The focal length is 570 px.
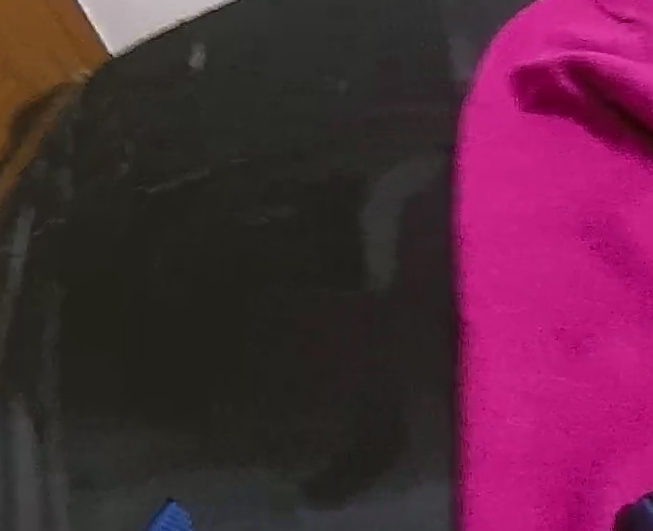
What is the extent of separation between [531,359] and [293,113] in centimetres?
23.4

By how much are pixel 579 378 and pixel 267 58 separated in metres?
0.368

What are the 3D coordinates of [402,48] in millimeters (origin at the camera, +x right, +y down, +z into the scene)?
(47, -145, 360)

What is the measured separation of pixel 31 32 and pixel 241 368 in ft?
4.667

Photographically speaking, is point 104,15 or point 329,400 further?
point 104,15

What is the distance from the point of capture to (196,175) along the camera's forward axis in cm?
34.6

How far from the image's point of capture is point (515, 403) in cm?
16.3

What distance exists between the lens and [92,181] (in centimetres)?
42.1

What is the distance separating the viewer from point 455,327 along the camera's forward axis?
0.638 feet

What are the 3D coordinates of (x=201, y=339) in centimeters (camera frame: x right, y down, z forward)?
(-5.5, 3.1, 24.3)

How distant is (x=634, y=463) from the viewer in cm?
13.2

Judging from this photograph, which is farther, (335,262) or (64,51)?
(64,51)

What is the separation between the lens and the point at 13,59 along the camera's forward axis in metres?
1.182

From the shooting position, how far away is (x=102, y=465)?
219mm

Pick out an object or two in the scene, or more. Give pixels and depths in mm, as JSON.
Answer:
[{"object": "dark sheet", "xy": [232, 267], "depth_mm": 268}]

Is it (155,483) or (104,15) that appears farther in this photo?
(104,15)

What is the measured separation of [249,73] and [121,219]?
0.522 feet

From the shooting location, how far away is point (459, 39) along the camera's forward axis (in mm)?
344
